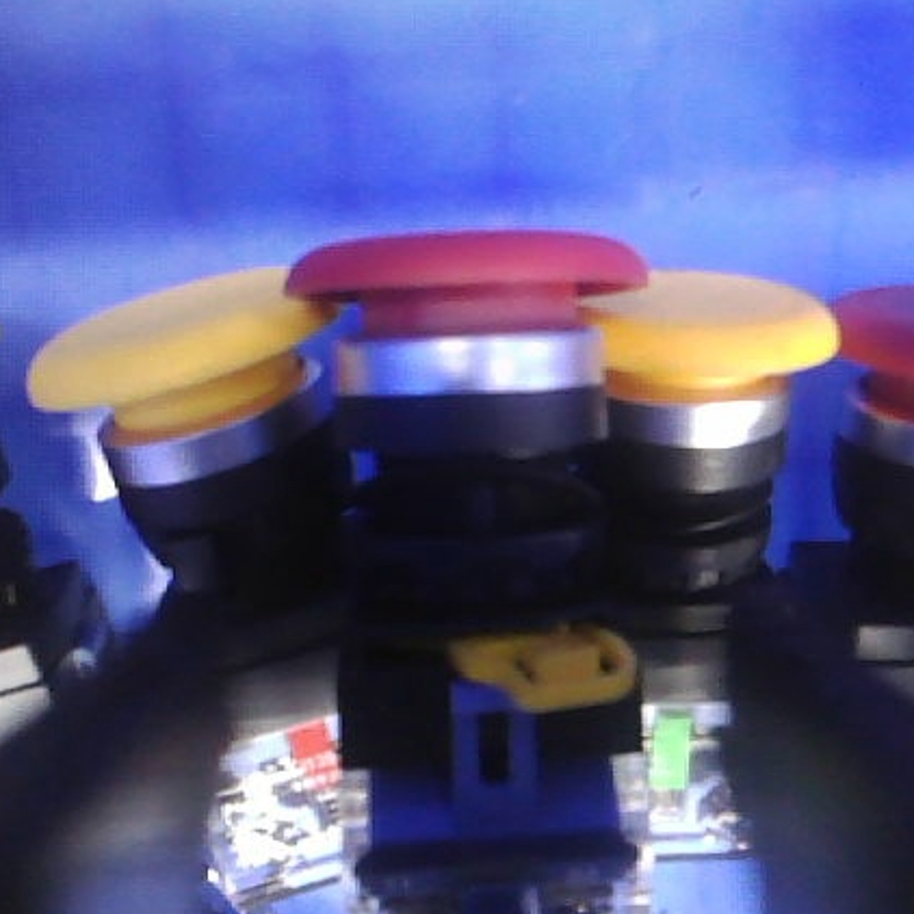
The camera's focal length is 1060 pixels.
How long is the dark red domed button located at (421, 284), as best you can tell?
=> Looks like 1.4 in.
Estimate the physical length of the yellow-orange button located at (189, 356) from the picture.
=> 1.4 in.
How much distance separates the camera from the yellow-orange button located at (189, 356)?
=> I'd say 4.6 in.
